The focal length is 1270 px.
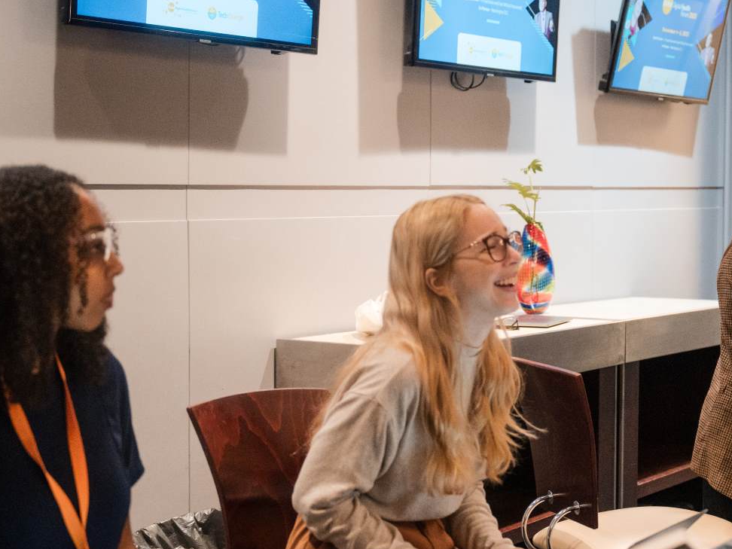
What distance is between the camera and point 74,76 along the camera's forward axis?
10.4 feet

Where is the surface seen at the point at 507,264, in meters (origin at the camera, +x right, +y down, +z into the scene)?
(0.26, -0.02, 2.30)

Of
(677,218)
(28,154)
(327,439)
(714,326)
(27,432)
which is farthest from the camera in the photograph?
(677,218)

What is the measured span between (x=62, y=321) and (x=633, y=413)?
2.86 metres

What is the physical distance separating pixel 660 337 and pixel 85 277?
2.95 metres

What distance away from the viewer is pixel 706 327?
4.57 metres

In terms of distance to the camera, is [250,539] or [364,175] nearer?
[250,539]

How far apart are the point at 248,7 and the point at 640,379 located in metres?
2.25

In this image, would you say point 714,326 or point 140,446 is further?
point 714,326

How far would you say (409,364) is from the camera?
85.9 inches

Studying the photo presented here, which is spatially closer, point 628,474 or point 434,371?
point 434,371

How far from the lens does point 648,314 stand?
4.37 meters

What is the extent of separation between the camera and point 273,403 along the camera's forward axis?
2.52 m

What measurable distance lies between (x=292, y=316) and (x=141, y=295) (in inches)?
21.7

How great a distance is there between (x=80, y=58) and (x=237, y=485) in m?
1.29

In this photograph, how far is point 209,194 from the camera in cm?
352

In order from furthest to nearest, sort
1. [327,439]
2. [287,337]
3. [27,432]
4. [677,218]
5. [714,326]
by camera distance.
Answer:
[677,218]
[714,326]
[287,337]
[327,439]
[27,432]

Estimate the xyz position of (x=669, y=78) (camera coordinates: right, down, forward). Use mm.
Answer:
(1258, -813, 5146)

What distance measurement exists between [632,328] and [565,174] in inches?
32.8

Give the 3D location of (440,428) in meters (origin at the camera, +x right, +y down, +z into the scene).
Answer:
(0.13, 0.26, 2.17)

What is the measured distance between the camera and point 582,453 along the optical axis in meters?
2.76

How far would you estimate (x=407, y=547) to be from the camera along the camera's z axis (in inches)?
84.2

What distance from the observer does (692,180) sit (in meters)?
5.60
